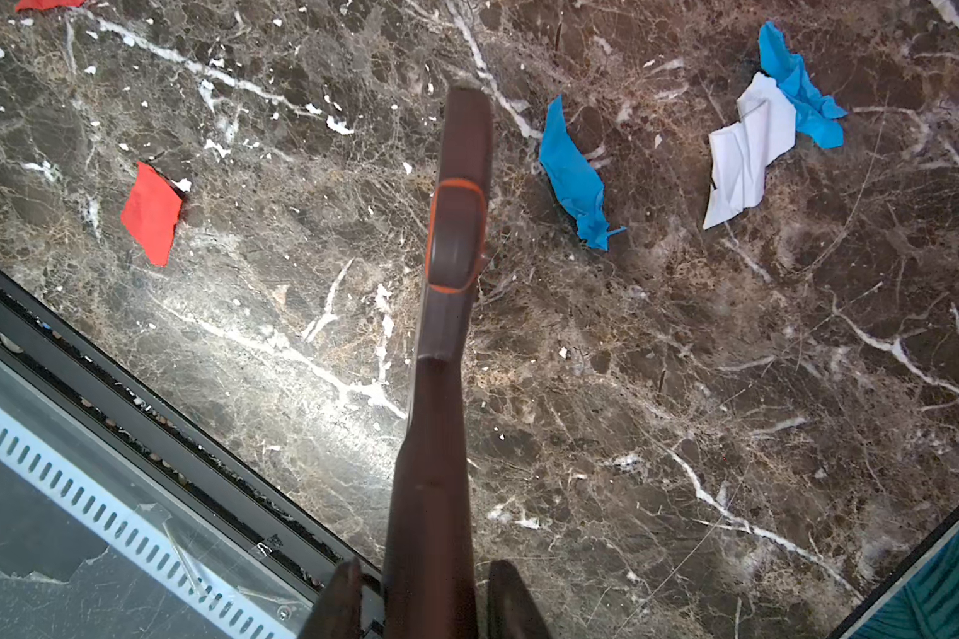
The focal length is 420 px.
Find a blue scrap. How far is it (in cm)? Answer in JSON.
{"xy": [573, 172], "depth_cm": 30.3}
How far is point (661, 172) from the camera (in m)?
0.310
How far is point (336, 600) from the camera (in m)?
0.074
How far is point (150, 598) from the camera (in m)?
0.368
